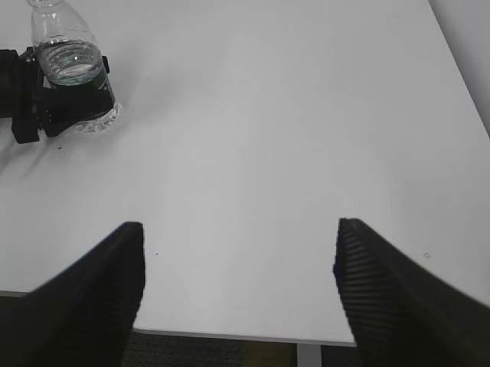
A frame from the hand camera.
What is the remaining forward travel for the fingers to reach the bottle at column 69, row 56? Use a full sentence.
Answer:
The forward offset of the bottle at column 69, row 56 from the gripper's fingertips along the gripper's axis is 28.3 centimeters.
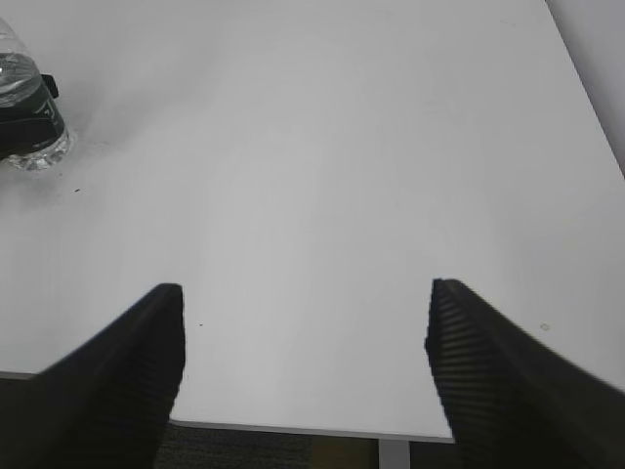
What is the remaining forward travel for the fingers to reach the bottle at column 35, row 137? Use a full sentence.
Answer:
The forward offset of the bottle at column 35, row 137 from the gripper's fingertips along the gripper's axis is 30.0 centimeters.
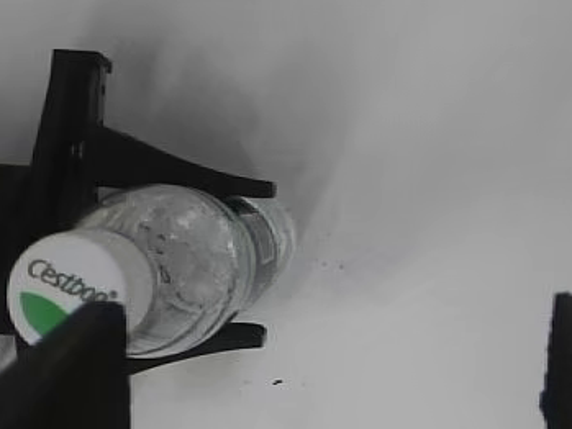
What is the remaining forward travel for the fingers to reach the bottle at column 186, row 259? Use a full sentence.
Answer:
The forward offset of the bottle at column 186, row 259 from the gripper's fingertips along the gripper's axis is 12.9 centimeters.
